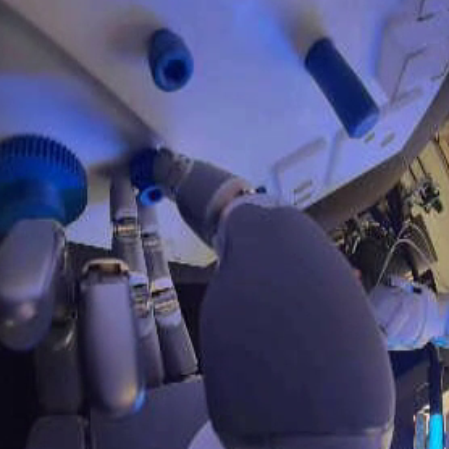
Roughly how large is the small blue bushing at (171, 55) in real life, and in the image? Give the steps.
True size ≈ 1.6 cm
Edge pixels: (171, 33), (171, 91)
Size in pixels = 91 - 33 = 58 px
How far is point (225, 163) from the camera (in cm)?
14.3
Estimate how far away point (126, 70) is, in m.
0.06
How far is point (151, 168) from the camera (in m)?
0.11
